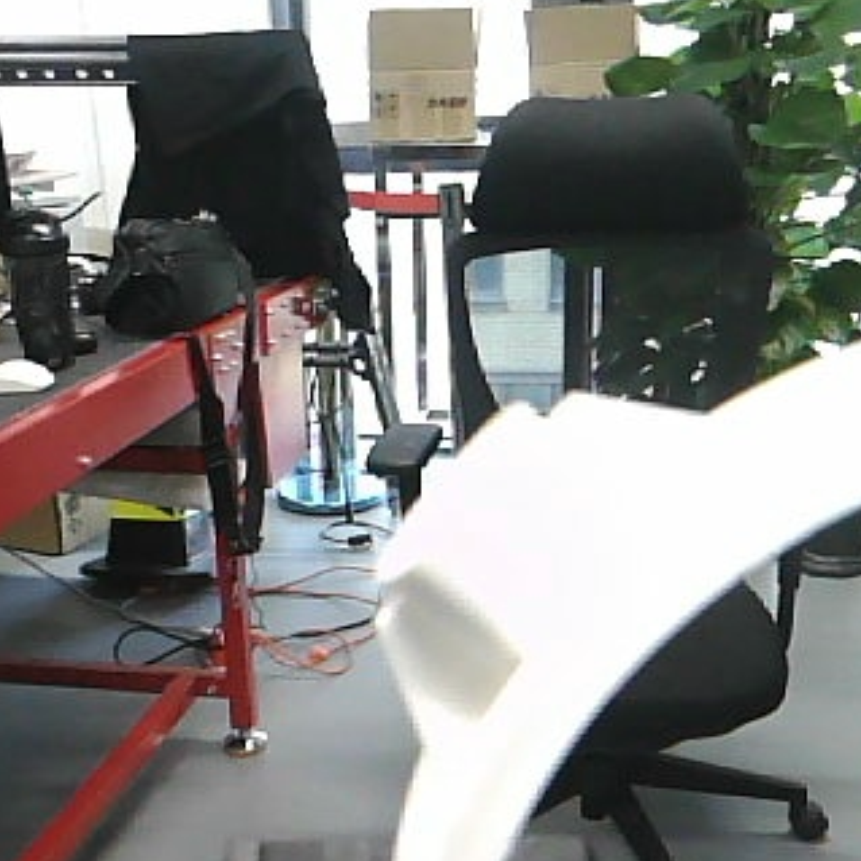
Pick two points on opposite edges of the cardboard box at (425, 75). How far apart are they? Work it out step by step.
True size ≈ 23.9 cm
Endpoints: (371, 75), (473, 75)
Size in the image = 473 - 371 = 102 px
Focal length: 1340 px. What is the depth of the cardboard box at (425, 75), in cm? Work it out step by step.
Distance from the camera = focal length · true size / size in the image = 1340 · 23.9 / 102 = 314.0 cm
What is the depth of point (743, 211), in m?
1.952
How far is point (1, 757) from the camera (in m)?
2.347
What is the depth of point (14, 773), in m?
2.296
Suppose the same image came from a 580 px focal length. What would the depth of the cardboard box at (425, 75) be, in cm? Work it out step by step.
Distance from the camera = focal length · true size / size in the image = 580 · 23.9 / 102 = 135.9 cm
